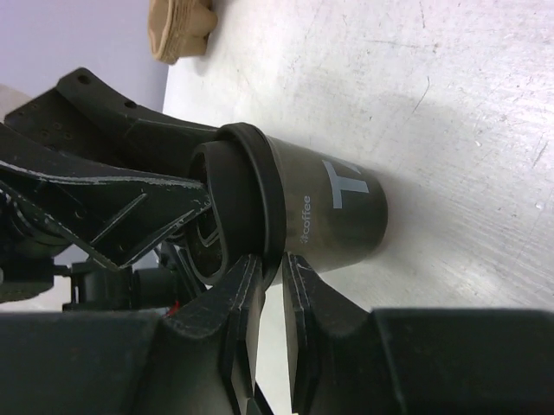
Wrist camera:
**Question:** Estimate how far from the lens the spot at (157, 47) is.
Options: 21.7 centimetres | 44.8 centimetres
**Answer:** 44.8 centimetres

**Question:** Estimate how far from the lens the spot at (228, 243) is.
Options: 3.4 centimetres | 14.1 centimetres | 7.0 centimetres
**Answer:** 14.1 centimetres

**Question:** Estimate how far from the lens the spot at (111, 306) is.
Options: 43.6 centimetres | 72.9 centimetres | 121.8 centimetres
**Answer:** 43.6 centimetres

**Question:** Estimate how far from the lens the spot at (394, 130) is.
Options: 33.0 centimetres | 85.2 centimetres | 53.1 centimetres | 20.6 centimetres
**Answer:** 20.6 centimetres

**Question:** Estimate how far from the lens the spot at (286, 363) is.
Options: 29.1 centimetres | 16.4 centimetres
**Answer:** 29.1 centimetres

**Question:** Estimate how far from the lens the spot at (415, 183) is.
Options: 19.3 centimetres | 9.0 centimetres
**Answer:** 19.3 centimetres

**Question:** The spot at (123, 254) — depth?
Options: 76.5 centimetres | 38.7 centimetres | 19.6 centimetres | 9.9 centimetres
**Answer:** 19.6 centimetres

**Question:** How far is the spot at (111, 306) to the spot at (394, 130)?
Options: 40.5 centimetres | 75.3 centimetres
**Answer:** 40.5 centimetres

